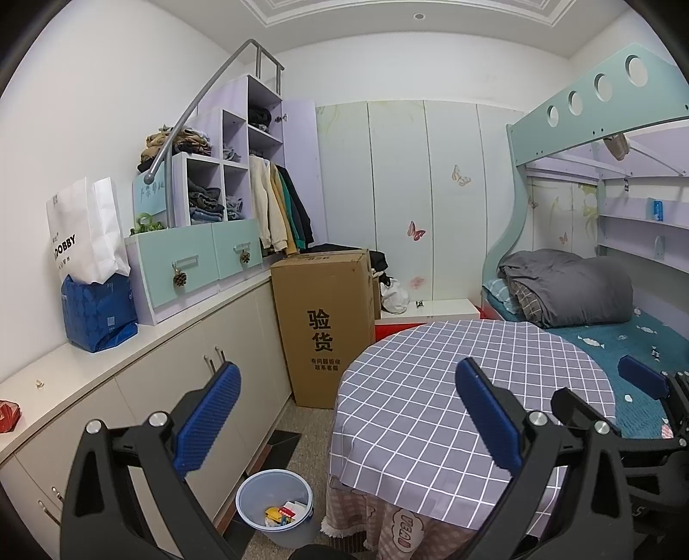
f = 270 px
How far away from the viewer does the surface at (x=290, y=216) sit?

It's 56.2 in away.

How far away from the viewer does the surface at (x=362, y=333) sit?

It's 49.2 in away.

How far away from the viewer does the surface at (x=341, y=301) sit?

It's 47.9 in away.

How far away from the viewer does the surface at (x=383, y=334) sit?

It's 62.8 in away.

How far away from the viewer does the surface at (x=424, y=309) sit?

It's 66.7 in away.

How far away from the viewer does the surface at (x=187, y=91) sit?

It's 41.0 in away.

